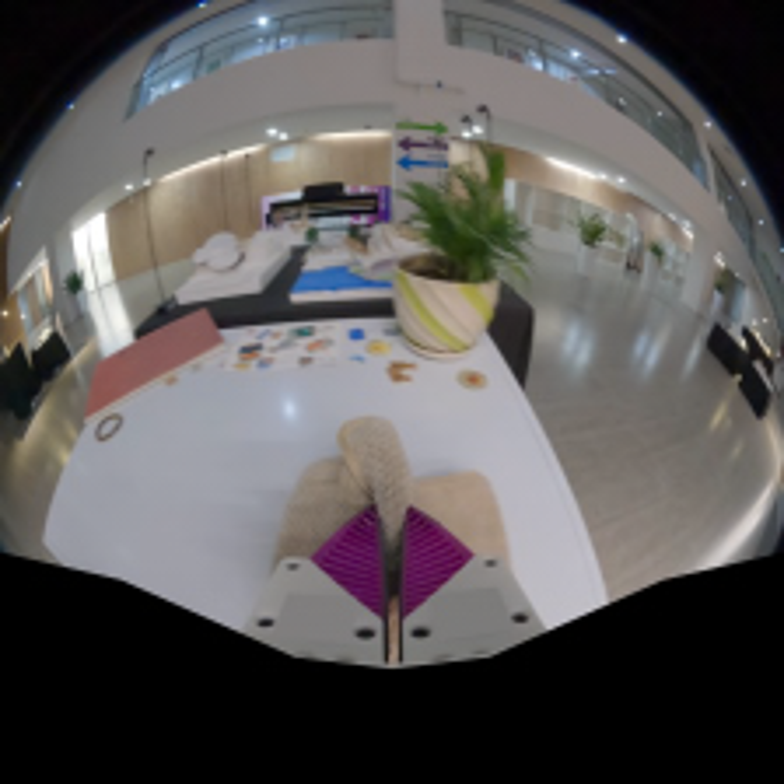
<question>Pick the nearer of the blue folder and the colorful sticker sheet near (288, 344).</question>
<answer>The colorful sticker sheet.</answer>
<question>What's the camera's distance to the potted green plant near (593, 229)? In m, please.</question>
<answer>3.517 m.</answer>
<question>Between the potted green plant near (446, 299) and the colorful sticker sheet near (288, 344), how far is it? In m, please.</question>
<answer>0.308 m.</answer>
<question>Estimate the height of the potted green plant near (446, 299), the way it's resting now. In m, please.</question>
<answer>0.326 m.</answer>
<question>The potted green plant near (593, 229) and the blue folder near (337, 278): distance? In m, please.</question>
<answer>4.822 m.</answer>
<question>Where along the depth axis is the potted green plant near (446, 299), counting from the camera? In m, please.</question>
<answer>0.423 m.</answer>
